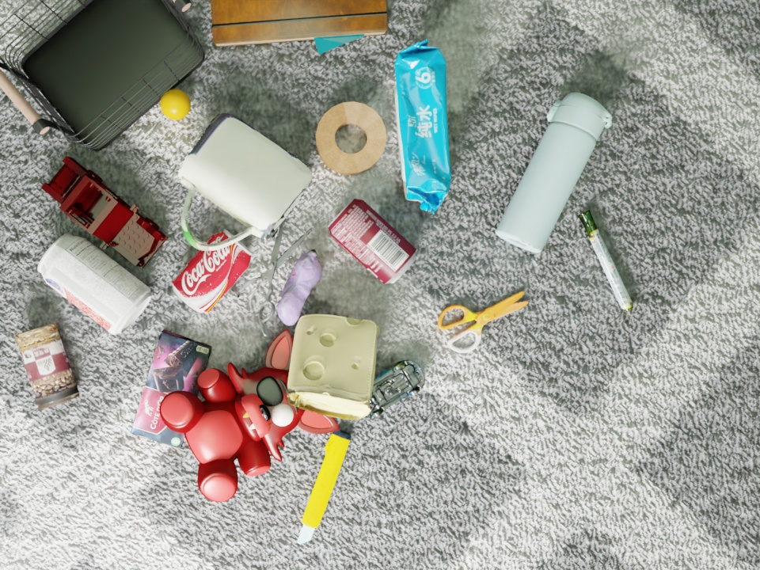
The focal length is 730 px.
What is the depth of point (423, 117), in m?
0.893
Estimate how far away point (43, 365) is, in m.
0.954
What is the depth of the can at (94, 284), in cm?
96.4
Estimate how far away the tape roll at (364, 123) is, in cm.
97.1
